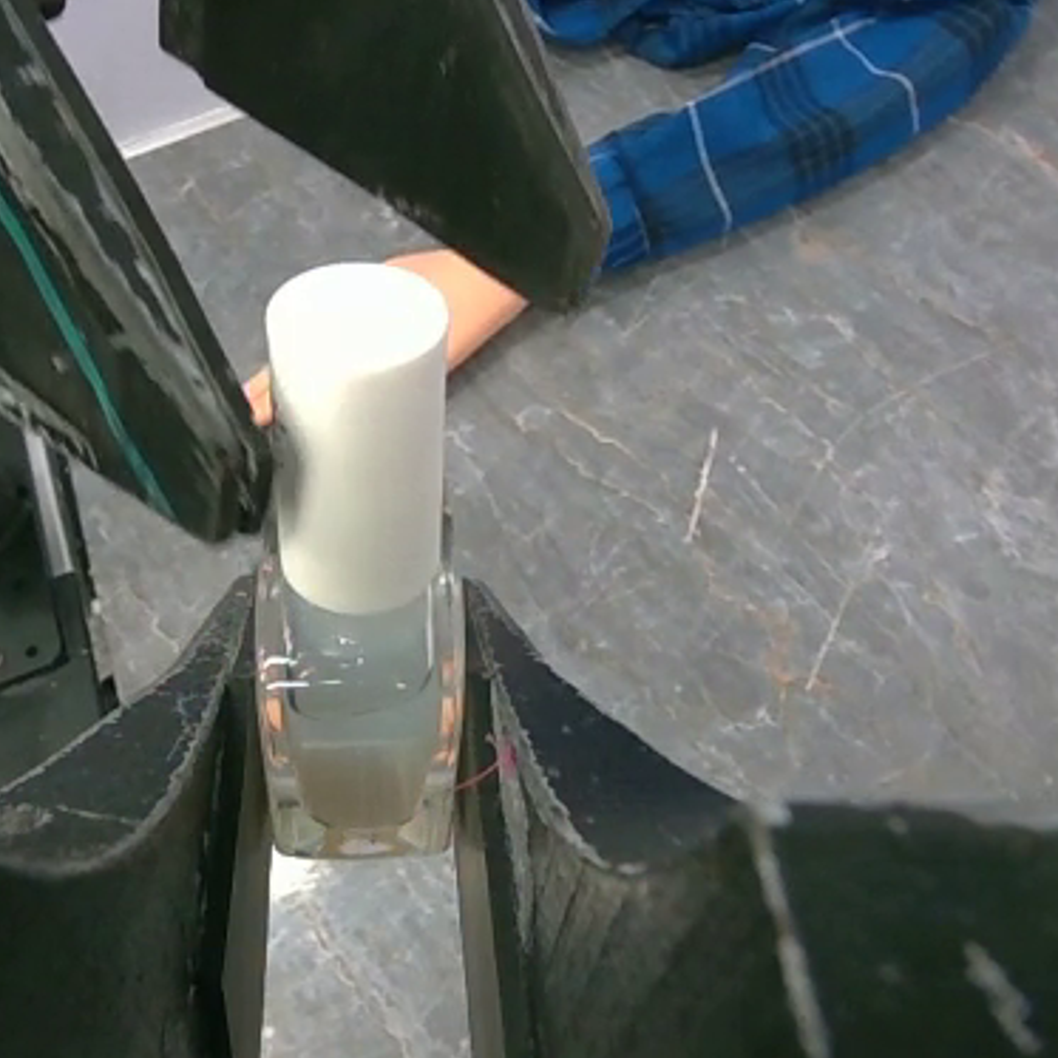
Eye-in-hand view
[request] Once the picture is rotated 180 degrees, which would have the smaller top-origin y pixel value, the small bottle seen at (358, 602) or the smooth white cylindrical cap seen at (358, 333)?
[reply] The small bottle
[request] Suppose the photo is turned upside down. Does the smooth white cylindrical cap seen at (358, 333) end up nearer the top than the small bottle seen at (358, 602)?
[reply] No
[request] To get rid of the smooth white cylindrical cap seen at (358, 333) with a single half-width crop, which side should I cut away, left or right?
[reply] Left
